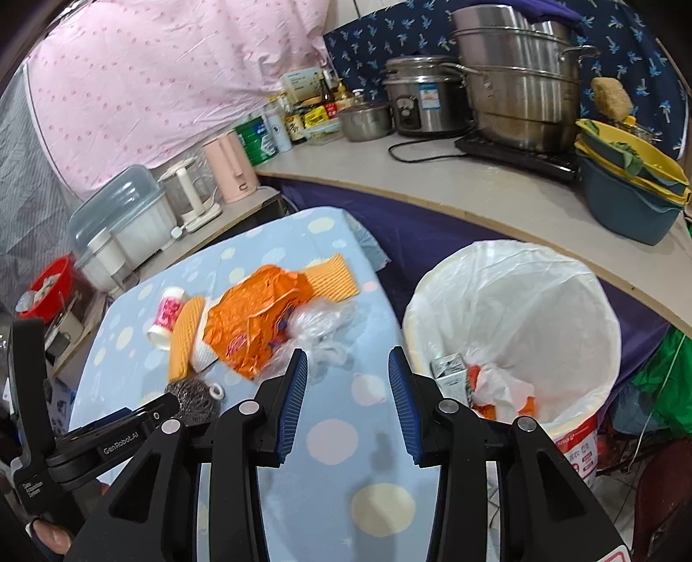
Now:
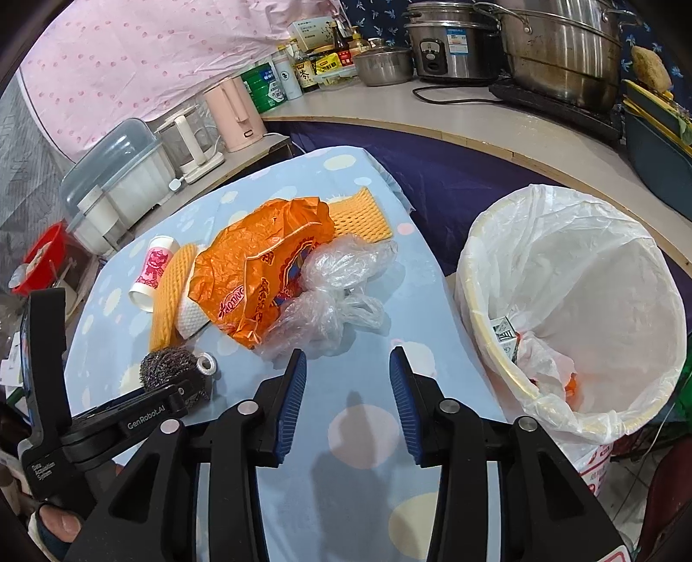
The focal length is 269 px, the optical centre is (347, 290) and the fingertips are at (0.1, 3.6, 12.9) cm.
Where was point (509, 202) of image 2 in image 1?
[453, 261]
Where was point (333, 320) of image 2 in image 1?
[310, 360]
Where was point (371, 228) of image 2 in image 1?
[342, 288]
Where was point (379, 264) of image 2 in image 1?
[343, 318]
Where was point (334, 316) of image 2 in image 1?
[310, 357]
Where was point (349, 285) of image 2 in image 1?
[321, 334]
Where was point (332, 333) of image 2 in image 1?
[310, 369]
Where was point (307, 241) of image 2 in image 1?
[291, 301]
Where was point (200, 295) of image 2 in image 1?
[212, 339]
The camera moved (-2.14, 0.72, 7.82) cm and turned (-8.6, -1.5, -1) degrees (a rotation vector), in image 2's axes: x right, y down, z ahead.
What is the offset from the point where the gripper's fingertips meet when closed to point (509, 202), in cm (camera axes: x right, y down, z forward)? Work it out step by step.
Same point in image 1: (453, 261)
Lens distortion: too large to triangulate
Depth ≈ 21.9 cm
Right of the camera ≈ 15.9 cm
Down from the camera ≈ -8.6 cm
Offset = (right, down, depth) − fingertips = (15.9, -8.6, 21.9) − (0.1, 3.6, 12.9) = (15.8, -12.2, 9.0) cm
If I closed now, would that point be between the fingertips? no
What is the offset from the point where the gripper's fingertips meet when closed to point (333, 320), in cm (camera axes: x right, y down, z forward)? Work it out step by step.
Same point in image 1: (310, 360)
Lens distortion: too large to triangulate
Depth ≈ 19.1 cm
Right of the camera = (x − centre x) × depth / focal length = (333 − 347) × 19.1 / 269 = -1.0 cm
Down from the camera = (y − centre y) × depth / focal length = (320 − 290) × 19.1 / 269 = 2.1 cm
Offset = (right, down, depth) − fingertips = (-1.0, 2.1, 19.1) − (0.1, 3.6, 12.9) = (-1.1, -1.5, 6.2) cm
If I closed now, would that point be between the fingertips? no
